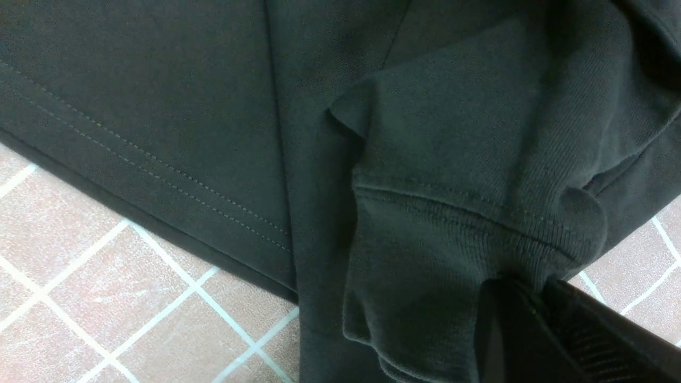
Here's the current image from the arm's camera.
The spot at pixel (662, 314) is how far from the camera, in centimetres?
25.6

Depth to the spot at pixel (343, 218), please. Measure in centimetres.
20.4

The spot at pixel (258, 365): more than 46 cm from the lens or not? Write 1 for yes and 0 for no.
0

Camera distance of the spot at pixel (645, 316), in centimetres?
25.4

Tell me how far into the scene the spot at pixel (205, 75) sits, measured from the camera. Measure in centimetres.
19.5

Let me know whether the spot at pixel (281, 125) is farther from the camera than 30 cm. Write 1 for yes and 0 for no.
0

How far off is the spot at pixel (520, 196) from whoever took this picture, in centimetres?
12.4

